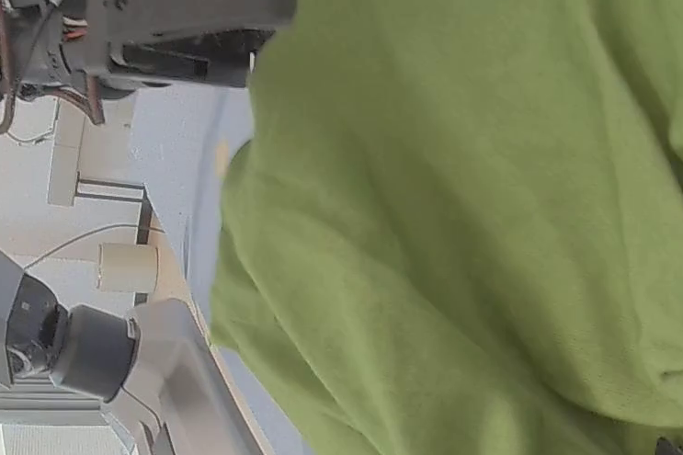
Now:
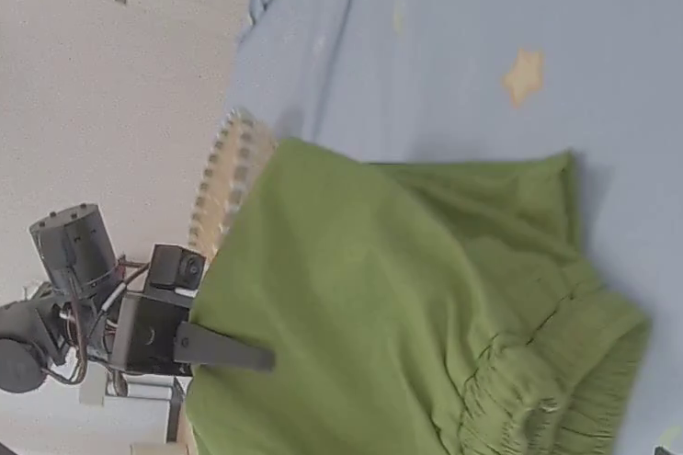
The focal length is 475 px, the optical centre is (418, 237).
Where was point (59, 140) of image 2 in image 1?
out of view
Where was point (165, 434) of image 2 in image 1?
[136, 235]
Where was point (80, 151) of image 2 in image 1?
out of view
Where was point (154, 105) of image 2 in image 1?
out of view
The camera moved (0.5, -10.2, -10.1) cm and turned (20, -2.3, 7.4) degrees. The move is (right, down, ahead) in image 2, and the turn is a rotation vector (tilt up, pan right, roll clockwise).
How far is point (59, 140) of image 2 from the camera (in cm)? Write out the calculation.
Match in image 1: out of view, so can't triangulate
Depth ≈ 247.6 cm
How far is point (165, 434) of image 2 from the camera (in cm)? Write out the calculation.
Match in image 1: (136, 235)
Lens distortion: too large to triangulate
Depth ≈ 324.8 cm
